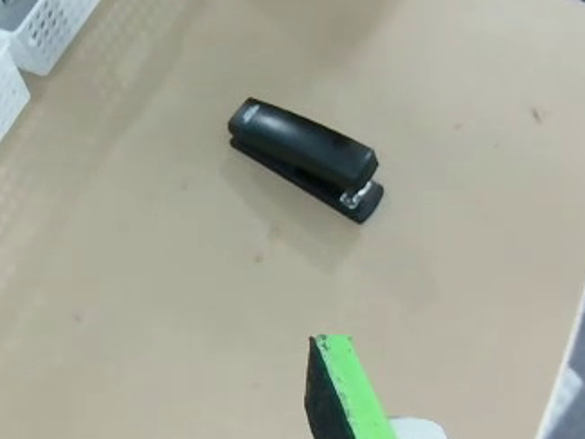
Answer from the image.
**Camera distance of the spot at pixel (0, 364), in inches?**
17.1 in.

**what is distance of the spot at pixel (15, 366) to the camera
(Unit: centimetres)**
43.2 cm.

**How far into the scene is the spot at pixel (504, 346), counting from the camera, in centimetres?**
42.3 cm.

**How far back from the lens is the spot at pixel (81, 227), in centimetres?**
47.5 cm.

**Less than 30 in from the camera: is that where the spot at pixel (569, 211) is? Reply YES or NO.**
YES.

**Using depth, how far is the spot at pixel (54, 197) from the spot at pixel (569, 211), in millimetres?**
392 mm.

